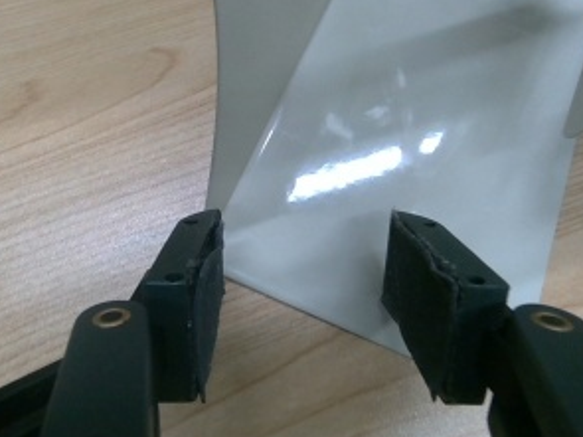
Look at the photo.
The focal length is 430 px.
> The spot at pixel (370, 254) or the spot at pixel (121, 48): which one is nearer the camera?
spot at pixel (370, 254)
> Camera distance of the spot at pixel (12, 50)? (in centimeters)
12.8
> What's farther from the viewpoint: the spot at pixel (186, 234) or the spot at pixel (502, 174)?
spot at pixel (502, 174)
